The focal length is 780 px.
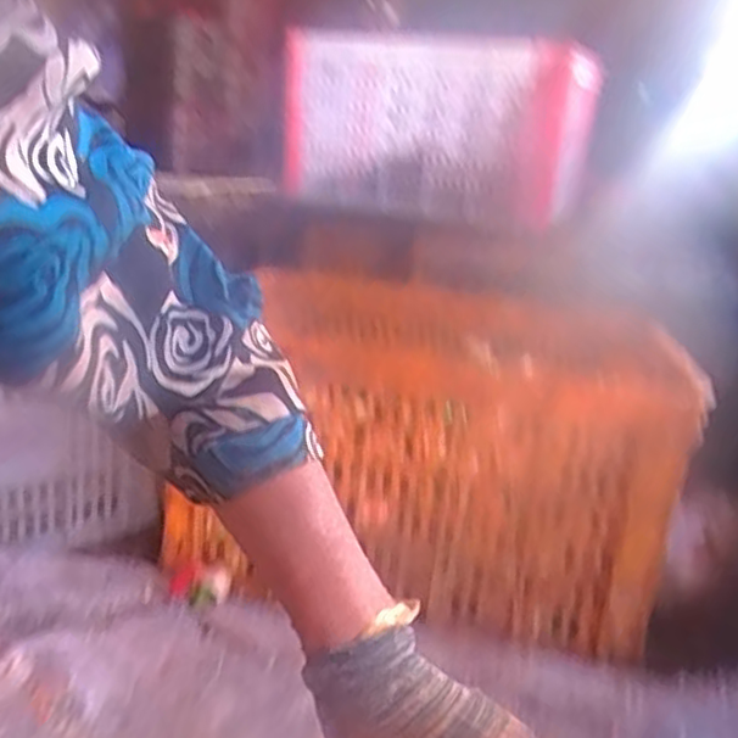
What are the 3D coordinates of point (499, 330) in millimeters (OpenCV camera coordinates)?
(166, -49, 990)

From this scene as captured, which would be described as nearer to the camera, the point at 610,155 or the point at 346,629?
the point at 346,629

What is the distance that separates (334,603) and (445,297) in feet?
2.431

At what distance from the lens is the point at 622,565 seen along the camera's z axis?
2.353 feet

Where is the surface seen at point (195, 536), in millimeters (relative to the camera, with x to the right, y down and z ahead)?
(-176, 170, 793)

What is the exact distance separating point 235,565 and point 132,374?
0.505 meters

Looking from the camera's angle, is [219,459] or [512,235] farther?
[512,235]

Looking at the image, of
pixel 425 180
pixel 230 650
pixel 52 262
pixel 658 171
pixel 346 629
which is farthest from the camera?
pixel 425 180

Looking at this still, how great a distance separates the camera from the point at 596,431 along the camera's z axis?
696mm

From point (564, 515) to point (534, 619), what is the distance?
103 mm

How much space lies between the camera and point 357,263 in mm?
1449

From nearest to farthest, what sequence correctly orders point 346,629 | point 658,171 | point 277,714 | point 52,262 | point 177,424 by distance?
point 52,262, point 346,629, point 177,424, point 277,714, point 658,171

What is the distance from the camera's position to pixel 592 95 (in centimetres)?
131.2

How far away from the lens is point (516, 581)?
2.437 ft

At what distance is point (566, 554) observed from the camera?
0.729m

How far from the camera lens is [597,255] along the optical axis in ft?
4.676

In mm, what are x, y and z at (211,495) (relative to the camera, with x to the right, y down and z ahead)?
(-76, 61, 378)

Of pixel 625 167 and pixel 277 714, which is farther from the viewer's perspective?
pixel 625 167

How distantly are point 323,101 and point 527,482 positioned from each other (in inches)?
36.25

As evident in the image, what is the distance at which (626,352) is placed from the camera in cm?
108.2

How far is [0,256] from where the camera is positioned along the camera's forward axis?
0.771 ft

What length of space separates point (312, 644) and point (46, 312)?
179mm

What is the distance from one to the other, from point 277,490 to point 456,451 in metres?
0.426
